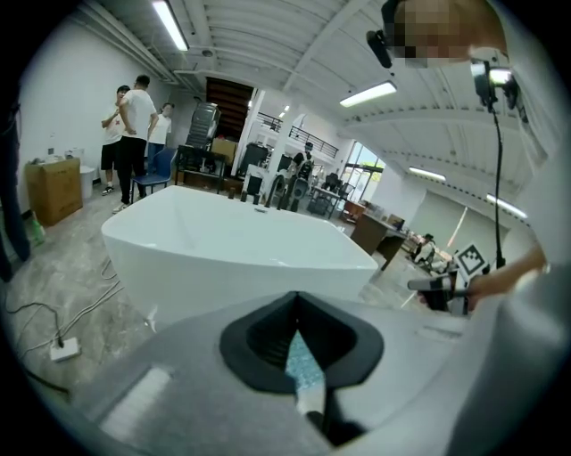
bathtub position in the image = column 240, row 246
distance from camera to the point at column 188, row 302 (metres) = 0.454
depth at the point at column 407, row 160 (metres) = 3.127
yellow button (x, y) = Not in frame
